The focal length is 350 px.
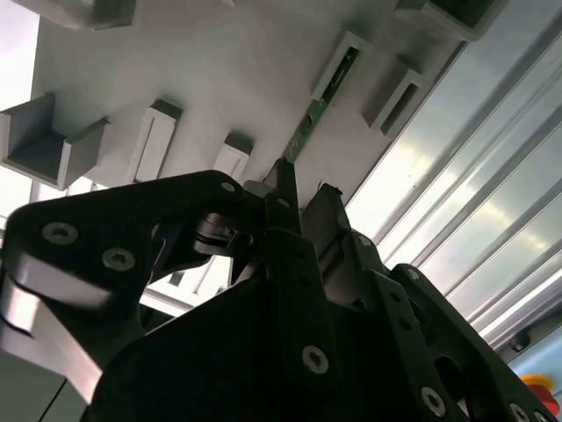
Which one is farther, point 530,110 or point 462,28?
point 530,110

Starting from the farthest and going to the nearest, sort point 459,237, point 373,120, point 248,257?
point 459,237, point 373,120, point 248,257

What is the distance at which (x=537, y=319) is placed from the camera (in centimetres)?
29.0

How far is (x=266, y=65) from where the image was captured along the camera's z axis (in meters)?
0.192

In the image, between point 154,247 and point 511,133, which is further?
point 511,133

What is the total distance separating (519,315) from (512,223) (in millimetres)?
99

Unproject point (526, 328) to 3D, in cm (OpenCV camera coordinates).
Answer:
(21.2, 10.3, 29.5)

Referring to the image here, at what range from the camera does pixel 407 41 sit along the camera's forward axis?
7.23 inches

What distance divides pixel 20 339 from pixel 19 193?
23.1cm

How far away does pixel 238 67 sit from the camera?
19.3cm

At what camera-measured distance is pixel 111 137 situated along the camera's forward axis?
219 millimetres

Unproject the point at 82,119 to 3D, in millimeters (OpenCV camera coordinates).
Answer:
(-123, -55, 214)

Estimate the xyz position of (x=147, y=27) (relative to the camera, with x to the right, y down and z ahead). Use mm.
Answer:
(-71, -97, 185)

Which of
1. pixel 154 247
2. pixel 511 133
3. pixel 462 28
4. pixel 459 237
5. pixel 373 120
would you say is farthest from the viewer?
pixel 459 237

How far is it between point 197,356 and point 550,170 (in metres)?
0.254

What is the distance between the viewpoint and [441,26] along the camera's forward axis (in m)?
0.154

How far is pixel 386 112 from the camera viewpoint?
0.181m

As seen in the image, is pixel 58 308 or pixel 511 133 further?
pixel 511 133

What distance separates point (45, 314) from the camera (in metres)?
0.066

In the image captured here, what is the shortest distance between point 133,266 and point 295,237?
0.045m

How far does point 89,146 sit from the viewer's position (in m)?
0.204

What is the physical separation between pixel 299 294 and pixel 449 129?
0.180m

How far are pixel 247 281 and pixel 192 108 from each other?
0.487 ft
